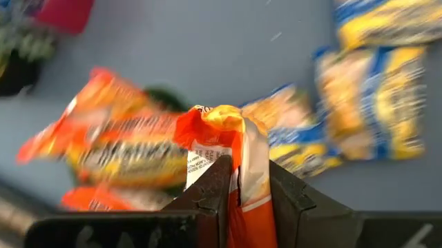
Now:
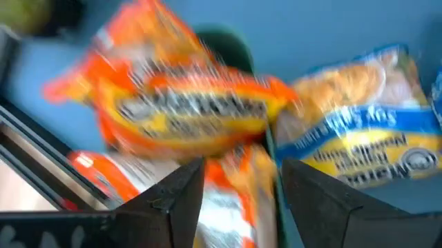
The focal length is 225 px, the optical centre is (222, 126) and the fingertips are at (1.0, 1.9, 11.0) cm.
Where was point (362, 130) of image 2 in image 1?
[277, 146]
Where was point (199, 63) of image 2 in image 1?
[149, 113]
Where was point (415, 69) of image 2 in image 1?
[306, 98]
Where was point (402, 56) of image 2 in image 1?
[296, 90]
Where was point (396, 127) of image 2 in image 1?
[297, 141]
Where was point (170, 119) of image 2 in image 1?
[123, 165]
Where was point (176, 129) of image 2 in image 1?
[128, 172]
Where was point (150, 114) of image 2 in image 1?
[107, 162]
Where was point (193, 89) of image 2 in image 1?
[138, 139]
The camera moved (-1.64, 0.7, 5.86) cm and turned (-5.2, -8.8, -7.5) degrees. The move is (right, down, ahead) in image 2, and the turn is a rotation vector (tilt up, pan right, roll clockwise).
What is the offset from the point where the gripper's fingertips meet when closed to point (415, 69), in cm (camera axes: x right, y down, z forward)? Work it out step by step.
Same point in image 1: (306, 98)
Lens distortion: small
With the camera's turn undone = (306, 98) rotated by (5.2, 8.8, 7.5) degrees = (354, 89)
Disparity in x = 354 - 415 = -61 px
Pixels from centre = 354 - 222 = 132 px
Depth = (focal length * move right - pixels from centre * move ahead) / disparity = (225 * (-1.64) - 132 * 5.86) / (-61) = (-369 - 773.52) / (-61) = -1142.52 / (-61) = 18.7 cm
Right of the camera ~ 16.3 cm
Down from the camera ~ -4.8 cm
Offset = (right, down, depth) - fingertips = (16.3, -4.8, 18.7) - (1.0, 1.9, 11.0) = (15.3, -6.7, 7.7) cm
Would closing now pinch that exact spot? no
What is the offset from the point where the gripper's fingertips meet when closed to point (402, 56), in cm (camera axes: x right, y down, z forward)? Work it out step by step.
Same point in image 1: (296, 90)
Lens distortion: small
With the camera's turn undone = (296, 90) rotated by (5.2, 8.8, 7.5) degrees = (344, 79)
Disparity in x = 344 - 402 = -58 px
Pixels from centre = 344 - 222 = 122 px
Depth = (focal length * move right - pixels from centre * move ahead) / disparity = (225 * (-1.64) - 122 * 5.86) / (-58) = (-369 - 714.92) / (-58) = -1083.92 / (-58) = 18.7 cm
Right of the camera ~ 15.2 cm
Down from the camera ~ -5.8 cm
Offset = (right, down, depth) - fingertips = (15.2, -5.8, 18.7) - (1.0, 1.9, 11.0) = (14.2, -7.7, 7.7) cm
Would closing now pinch that exact spot? no
